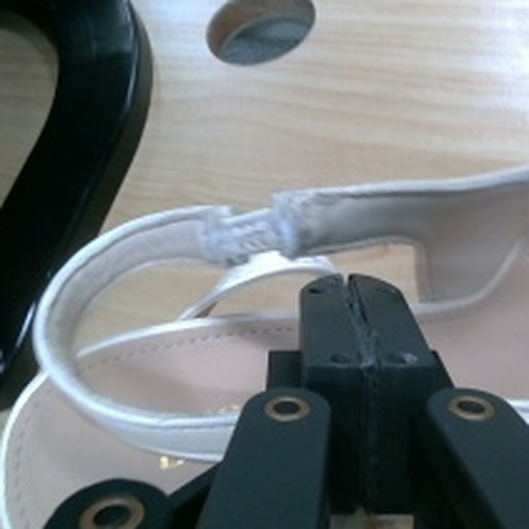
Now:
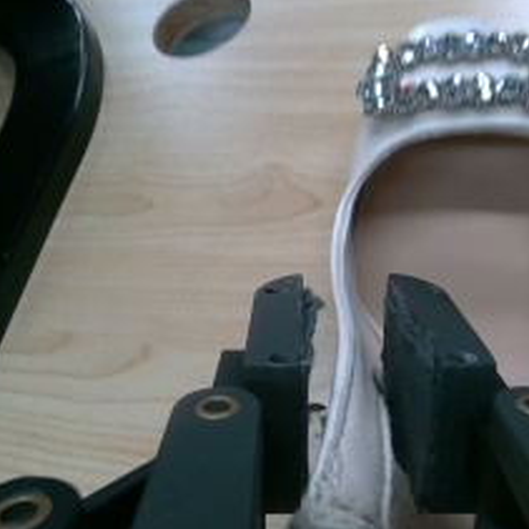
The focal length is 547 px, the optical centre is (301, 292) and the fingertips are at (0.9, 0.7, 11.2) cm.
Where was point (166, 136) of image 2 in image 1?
[220, 153]
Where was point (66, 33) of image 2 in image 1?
[115, 26]
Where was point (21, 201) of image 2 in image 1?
[65, 214]
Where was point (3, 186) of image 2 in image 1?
[46, 194]
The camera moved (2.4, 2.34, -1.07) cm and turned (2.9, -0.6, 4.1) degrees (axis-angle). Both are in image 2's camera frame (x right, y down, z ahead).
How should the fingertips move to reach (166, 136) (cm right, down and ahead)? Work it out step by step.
Match in image 1: (220, 153)
Lens distortion: small
Without the rotation = (220, 153) rotated by (-2.9, 0.6, -4.1) degrees = (218, 188)
Shift in x = 218 - 166 = 52 px
Pixels from centre = 218 - 301 = -83 px
Depth = (focal length * move right - pixels from centre * move ahead) / shift = (547 * 2.4 - (-83) * (-1.07)) / 52 = (1312.8 - 88.81) / 52 = 1223.99 / 52 = 23.5 cm
Right of the camera = (x - centre x) * depth / focal length = (166 - 301) * 23.5 / 547 = -5.8 cm
Down from the camera = (y - centre y) * depth / focal length = (136 - 292) * 23.5 / 547 = -6.7 cm
Offset = (right, down, depth) - fingertips = (-5.8, -6.7, 23.5) - (0.9, 0.7, 11.2) = (-6.7, -7.4, 12.3) cm
Between the fingers? no
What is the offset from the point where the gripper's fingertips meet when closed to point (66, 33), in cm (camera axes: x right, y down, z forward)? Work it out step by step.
Match in image 1: (115, 26)
Lens distortion: small
Without the rotation = (115, 26) rotated by (-2.9, 0.6, -4.1) degrees = (108, 74)
Shift in x = 108 - 66 = 42 px
Pixels from centre = 108 - 301 = -193 px
Depth = (focal length * move right - pixels from centre * move ahead) / shift = (547 * 2.4 - (-193) * (-1.07)) / 42 = (1312.8 - 206.51) / 42 = 1106.29 / 42 = 26.3 cm
Right of the camera ~ -11.4 cm
Down from the camera ~ -12.5 cm
Offset = (right, down, depth) - fingertips = (-11.4, -12.5, 26.3) - (0.9, 0.7, 11.2) = (-12.3, -13.2, 15.1) cm
Between the fingers? no
